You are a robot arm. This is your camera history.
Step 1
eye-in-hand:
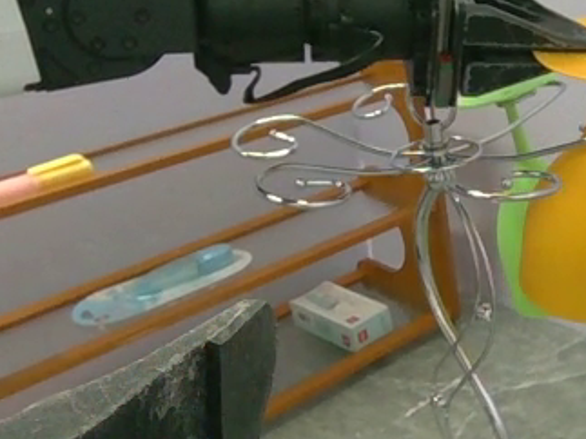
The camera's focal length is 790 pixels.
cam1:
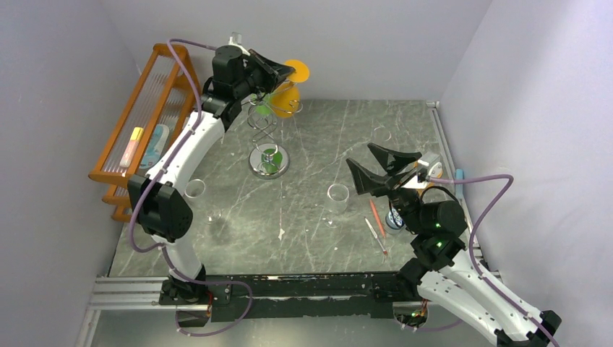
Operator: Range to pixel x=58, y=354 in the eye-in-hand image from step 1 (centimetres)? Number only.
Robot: 69.2
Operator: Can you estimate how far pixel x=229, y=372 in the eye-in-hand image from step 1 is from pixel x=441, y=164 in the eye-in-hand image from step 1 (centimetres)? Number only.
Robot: 35.7
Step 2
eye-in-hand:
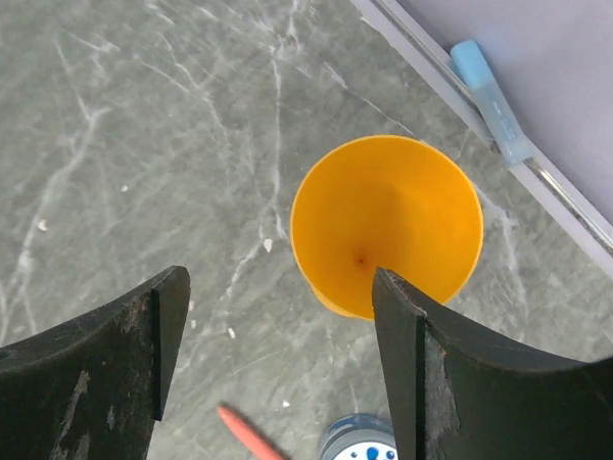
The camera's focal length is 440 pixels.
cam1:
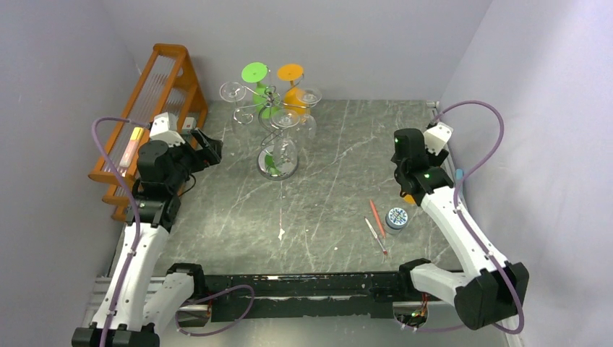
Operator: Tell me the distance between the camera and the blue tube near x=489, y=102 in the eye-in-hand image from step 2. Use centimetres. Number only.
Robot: 38.1
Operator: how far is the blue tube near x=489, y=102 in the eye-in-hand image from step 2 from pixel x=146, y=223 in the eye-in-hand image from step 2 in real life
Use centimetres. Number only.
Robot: 30.9
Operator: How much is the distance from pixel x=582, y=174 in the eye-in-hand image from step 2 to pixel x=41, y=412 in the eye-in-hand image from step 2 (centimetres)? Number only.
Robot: 41.7
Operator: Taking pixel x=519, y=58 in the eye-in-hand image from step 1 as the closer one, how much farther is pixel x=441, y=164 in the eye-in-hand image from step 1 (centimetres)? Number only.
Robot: 7.0
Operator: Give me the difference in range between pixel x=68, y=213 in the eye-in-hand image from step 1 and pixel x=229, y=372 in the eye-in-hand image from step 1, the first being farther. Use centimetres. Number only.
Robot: 72.5
